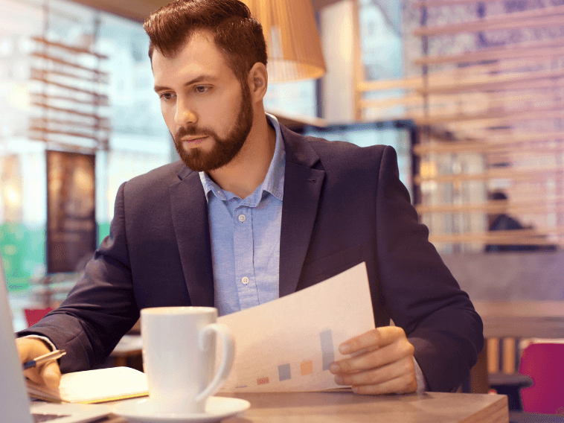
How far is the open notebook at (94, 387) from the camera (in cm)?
102.7
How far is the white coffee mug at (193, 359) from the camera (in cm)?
76.4
